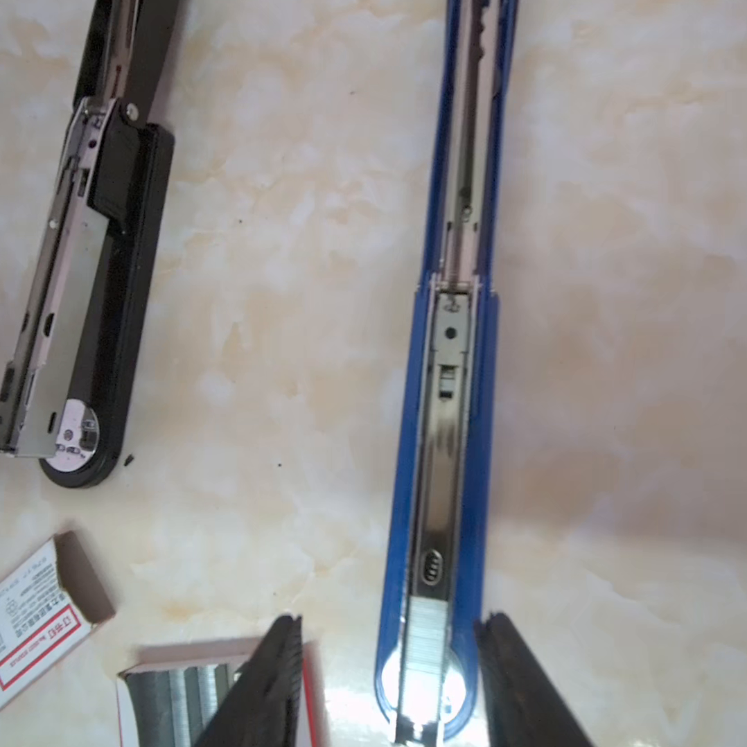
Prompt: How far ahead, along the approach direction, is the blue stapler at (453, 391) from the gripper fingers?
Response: 7.5 centimetres

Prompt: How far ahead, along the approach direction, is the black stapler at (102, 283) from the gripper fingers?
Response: 13.3 centimetres

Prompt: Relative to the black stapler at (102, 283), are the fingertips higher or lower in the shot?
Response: lower

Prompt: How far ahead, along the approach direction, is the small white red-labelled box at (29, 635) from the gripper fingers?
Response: 6.3 centimetres

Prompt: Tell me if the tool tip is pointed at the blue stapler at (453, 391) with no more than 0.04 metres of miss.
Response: yes

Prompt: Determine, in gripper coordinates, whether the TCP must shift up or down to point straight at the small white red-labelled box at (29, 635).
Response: down

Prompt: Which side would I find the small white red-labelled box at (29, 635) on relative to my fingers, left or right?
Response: left

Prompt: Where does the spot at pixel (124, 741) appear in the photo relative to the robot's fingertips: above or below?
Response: below

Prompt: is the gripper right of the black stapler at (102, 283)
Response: yes

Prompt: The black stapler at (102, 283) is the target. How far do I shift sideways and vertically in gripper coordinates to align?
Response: left by 11.9 centimetres and up by 3.1 centimetres

